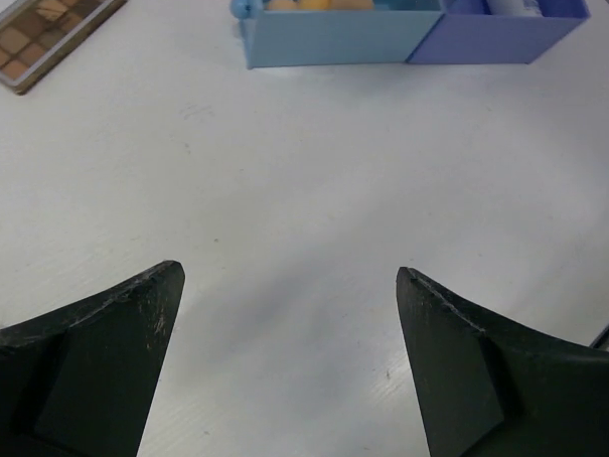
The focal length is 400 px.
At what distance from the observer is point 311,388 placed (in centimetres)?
30.8

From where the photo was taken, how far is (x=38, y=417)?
7.1 cm

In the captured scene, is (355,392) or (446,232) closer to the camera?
(355,392)

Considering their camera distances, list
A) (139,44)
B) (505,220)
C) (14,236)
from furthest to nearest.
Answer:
(505,220)
(139,44)
(14,236)

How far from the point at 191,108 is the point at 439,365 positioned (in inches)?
11.99

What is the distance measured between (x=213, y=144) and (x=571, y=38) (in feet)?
1.525

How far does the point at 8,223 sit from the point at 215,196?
149 millimetres

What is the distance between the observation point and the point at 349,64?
392 millimetres

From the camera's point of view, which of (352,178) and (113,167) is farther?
(352,178)

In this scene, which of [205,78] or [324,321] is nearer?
[324,321]

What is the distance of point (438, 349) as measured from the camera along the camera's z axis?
0.104 meters

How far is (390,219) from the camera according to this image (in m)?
0.361

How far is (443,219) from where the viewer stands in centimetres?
37.6

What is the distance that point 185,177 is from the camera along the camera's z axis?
1.060 ft

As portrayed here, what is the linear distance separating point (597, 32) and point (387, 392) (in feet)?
1.717

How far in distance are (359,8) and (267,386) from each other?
0.313 metres

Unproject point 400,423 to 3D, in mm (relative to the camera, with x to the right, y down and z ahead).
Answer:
(78, 158, 319)

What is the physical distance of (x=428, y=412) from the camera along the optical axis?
0.365ft

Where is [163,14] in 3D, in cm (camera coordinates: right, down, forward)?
(-12.7, -19.3, 35.4)

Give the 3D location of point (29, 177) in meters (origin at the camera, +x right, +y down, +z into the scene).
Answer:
(-0.206, -0.038, 0.293)

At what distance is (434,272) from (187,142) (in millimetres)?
245

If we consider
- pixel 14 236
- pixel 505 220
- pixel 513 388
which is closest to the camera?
pixel 513 388

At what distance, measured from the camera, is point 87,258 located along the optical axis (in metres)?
0.290
